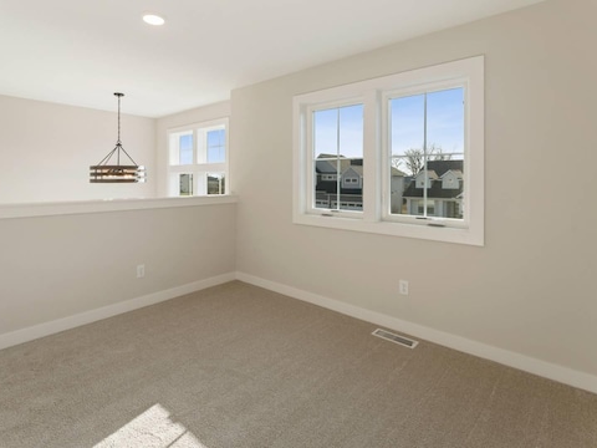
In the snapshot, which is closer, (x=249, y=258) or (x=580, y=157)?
(x=580, y=157)

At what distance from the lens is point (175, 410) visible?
6.43ft

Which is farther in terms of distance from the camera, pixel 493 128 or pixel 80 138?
pixel 80 138

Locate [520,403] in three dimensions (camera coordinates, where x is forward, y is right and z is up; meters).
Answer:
(2.17, 1.28, -1.04)

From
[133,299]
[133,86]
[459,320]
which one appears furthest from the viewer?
[133,86]

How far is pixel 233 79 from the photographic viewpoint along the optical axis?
4.02 m

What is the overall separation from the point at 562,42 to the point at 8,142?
6.06 metres

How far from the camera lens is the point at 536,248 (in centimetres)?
252

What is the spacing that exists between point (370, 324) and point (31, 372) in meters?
2.63

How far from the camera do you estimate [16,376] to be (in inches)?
86.1

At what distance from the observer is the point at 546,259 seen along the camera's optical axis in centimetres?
249

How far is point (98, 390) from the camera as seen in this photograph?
6.87 feet

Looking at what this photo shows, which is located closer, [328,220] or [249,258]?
[328,220]

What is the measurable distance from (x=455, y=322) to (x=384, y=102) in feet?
6.39

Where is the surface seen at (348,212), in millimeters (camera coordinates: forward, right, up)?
(3634, 495, 119)

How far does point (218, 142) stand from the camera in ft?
18.0

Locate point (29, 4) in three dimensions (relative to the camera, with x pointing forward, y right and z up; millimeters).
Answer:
(2259, -1811, 1475)

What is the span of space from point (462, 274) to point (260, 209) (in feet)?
7.63

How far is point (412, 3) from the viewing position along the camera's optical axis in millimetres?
2409

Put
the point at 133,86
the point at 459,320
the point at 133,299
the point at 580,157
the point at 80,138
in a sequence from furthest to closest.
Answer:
the point at 80,138 > the point at 133,86 > the point at 133,299 > the point at 459,320 > the point at 580,157

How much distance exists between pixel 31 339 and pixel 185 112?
4107 millimetres

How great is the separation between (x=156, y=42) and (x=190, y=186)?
3180mm

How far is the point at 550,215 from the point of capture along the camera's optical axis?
247 centimetres
